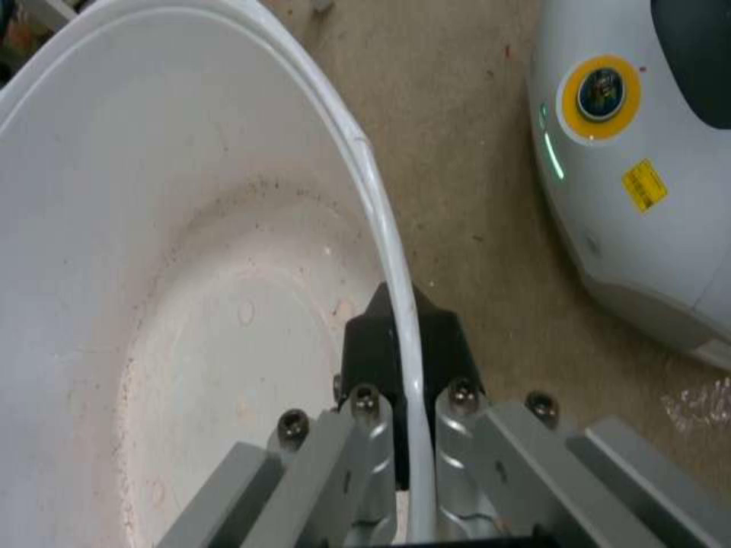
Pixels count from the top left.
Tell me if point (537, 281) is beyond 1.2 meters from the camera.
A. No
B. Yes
A
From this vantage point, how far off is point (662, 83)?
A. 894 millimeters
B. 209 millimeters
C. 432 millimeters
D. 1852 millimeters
C
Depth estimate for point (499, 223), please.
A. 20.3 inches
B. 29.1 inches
B
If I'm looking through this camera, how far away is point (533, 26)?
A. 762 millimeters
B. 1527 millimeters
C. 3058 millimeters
A
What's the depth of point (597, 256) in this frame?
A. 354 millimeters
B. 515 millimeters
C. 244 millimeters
B
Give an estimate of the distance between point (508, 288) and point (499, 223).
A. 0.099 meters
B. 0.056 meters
A
